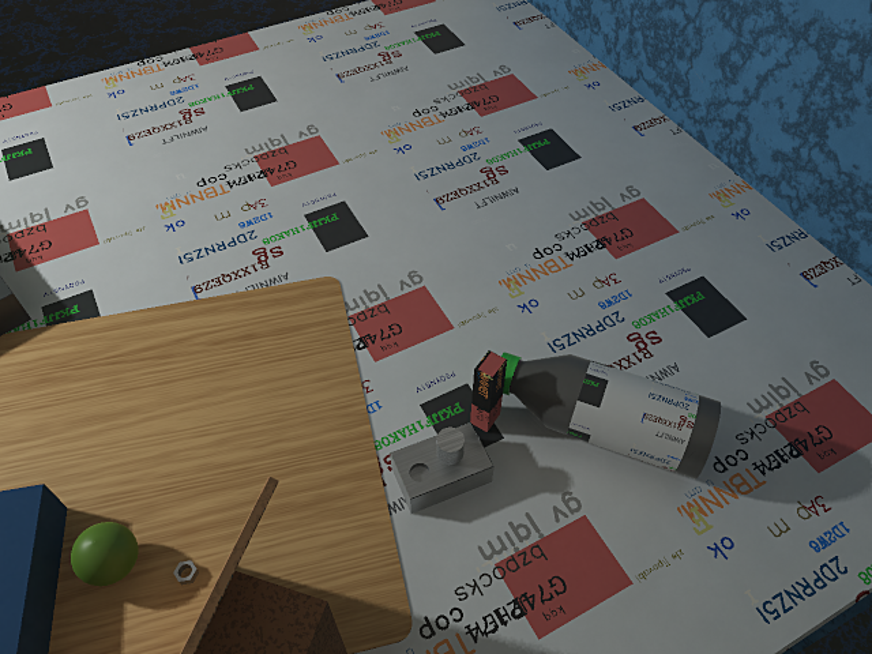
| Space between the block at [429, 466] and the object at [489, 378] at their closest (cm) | 1.1 |
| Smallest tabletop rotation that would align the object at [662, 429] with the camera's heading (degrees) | 68 |
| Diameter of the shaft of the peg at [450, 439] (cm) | 1.9 |
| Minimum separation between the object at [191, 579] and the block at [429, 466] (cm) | 14.3 |
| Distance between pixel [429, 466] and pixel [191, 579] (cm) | 17.1 |
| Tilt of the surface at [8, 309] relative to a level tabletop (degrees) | 90 |
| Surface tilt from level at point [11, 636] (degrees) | 1 |
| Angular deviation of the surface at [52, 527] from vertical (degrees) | 0 |
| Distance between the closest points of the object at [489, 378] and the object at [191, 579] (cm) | 21.4 |
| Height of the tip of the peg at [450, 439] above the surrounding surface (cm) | 1.9 |
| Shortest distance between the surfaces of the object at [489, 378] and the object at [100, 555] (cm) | 24.2 |
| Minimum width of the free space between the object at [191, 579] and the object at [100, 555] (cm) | 2.5 |
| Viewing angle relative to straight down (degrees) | 38 |
